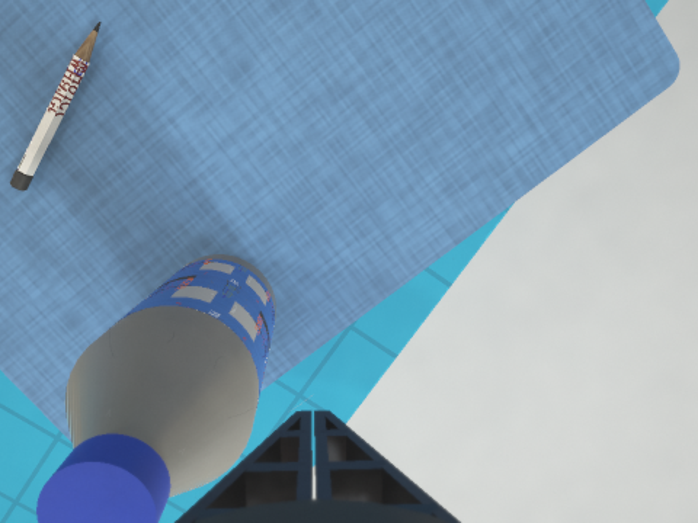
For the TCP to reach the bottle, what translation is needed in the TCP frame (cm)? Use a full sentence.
Move the gripper 4.5 centimeters left, 0.3 centimeters up and 1.1 centimeters forward.
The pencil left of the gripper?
yes
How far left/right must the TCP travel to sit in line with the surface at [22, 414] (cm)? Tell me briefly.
18.1 centimeters left to line up with the surface at [22, 414].
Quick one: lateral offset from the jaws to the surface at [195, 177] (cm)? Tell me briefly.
Close to 6.6 centimeters left.
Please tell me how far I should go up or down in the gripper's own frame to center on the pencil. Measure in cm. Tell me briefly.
That's 9.8 centimeters up, gripper frame.
